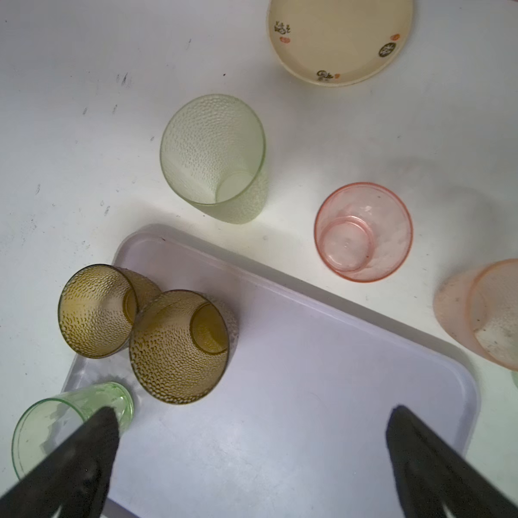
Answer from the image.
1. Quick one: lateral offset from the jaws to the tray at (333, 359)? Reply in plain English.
For the tray at (333, 359): 7.9 cm to the right.
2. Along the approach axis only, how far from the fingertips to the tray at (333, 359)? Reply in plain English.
That'd be 15.4 cm.
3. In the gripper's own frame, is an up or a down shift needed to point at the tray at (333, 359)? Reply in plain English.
In the end effector's frame, pointing straight at the tray at (333, 359) requires the gripper to move down.
